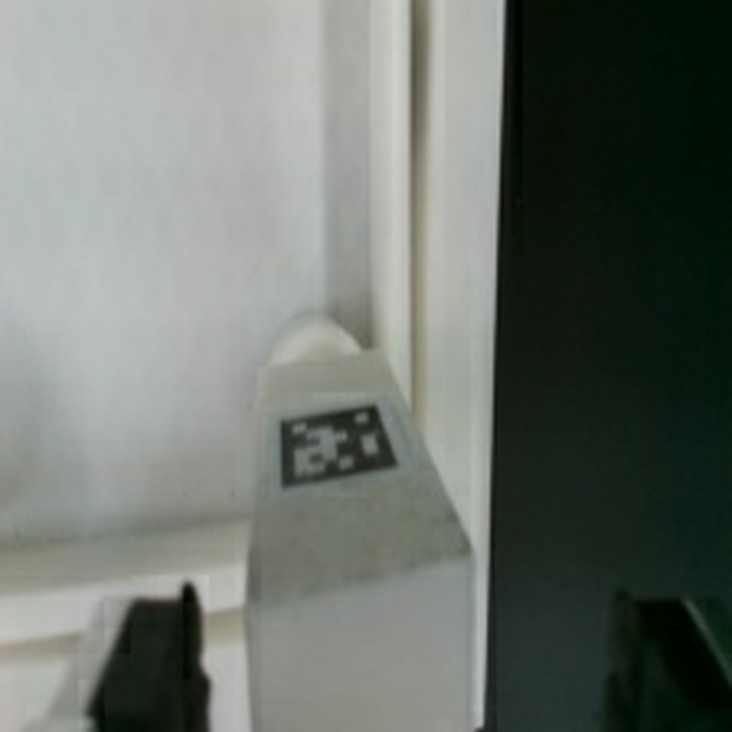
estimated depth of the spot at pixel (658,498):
19.7 centimetres.
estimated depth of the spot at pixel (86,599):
13.4 centimetres.
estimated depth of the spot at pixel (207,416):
16.2 centimetres.
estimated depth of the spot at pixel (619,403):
19.2 centimetres.
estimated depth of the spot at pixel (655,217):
19.0 centimetres.
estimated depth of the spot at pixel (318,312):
16.7 centimetres.
